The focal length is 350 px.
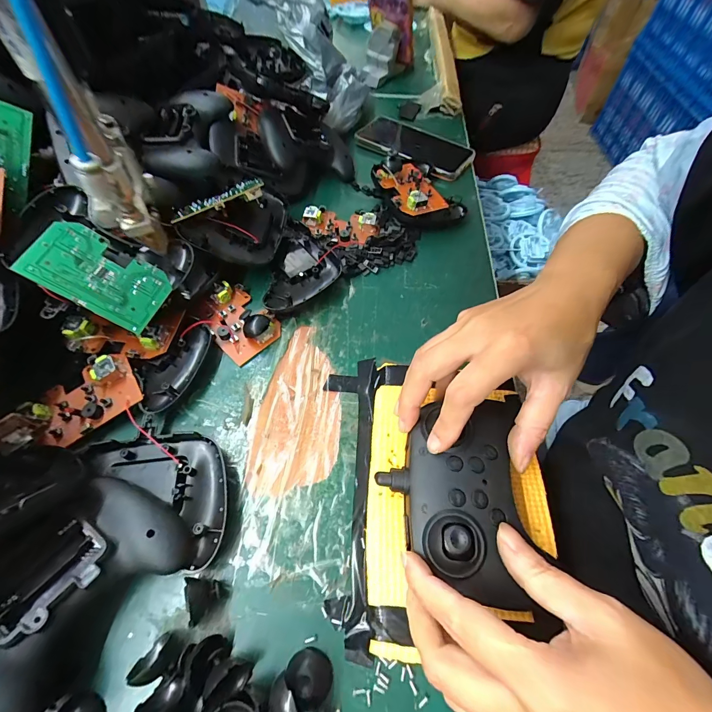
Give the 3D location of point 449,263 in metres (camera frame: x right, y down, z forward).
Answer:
(0.103, -0.101, 0.389)

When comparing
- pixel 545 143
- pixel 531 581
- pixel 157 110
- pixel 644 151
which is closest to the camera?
pixel 531 581

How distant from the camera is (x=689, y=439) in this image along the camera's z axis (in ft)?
0.61

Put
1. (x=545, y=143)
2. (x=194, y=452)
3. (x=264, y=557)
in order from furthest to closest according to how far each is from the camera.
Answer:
(x=545, y=143) → (x=194, y=452) → (x=264, y=557)

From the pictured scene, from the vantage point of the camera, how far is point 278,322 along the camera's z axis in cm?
33.9

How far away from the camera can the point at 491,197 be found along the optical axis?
0.96 metres

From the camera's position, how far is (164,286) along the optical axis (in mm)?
293

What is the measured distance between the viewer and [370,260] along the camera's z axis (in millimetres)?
385

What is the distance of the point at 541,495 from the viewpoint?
24.4cm

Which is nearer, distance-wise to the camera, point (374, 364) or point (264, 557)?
point (264, 557)

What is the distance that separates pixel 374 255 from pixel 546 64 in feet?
2.54

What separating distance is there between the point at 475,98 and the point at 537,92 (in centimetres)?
16.7

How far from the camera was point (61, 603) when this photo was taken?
19.1 cm

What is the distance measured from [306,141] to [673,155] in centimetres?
35.6

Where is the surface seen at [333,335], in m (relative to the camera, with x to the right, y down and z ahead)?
(-0.021, -0.020, 0.338)

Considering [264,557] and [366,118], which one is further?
[366,118]

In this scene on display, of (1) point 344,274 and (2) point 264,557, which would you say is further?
(1) point 344,274

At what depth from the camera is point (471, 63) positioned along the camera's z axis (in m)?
0.83

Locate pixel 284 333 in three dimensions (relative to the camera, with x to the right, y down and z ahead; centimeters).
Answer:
(-6.9, -2.1, 33.7)

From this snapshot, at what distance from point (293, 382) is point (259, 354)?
1.74 inches

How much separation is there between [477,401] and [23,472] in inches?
11.67

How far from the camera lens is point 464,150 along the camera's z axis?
0.50 metres

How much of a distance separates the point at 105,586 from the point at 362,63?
2.485 feet
